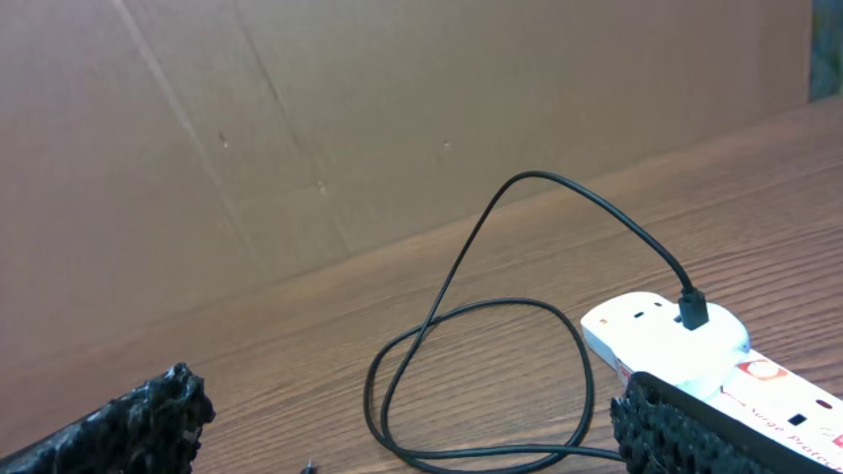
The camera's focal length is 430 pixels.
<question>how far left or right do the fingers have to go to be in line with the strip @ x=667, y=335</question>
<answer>Around 147 millimetres to the right.</answer>
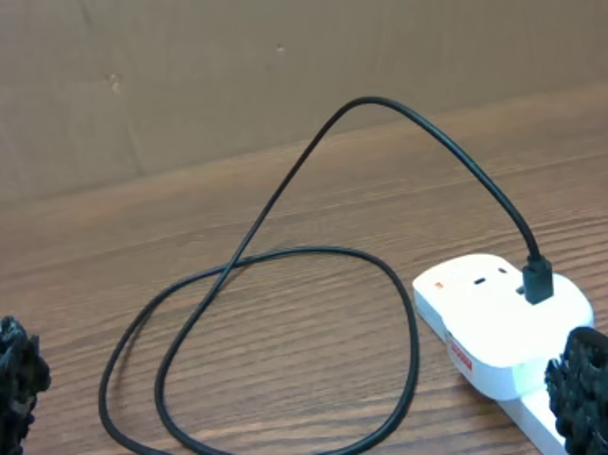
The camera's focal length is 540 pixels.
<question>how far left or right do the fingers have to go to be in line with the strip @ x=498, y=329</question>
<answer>Around 94 millimetres to the right.</answer>
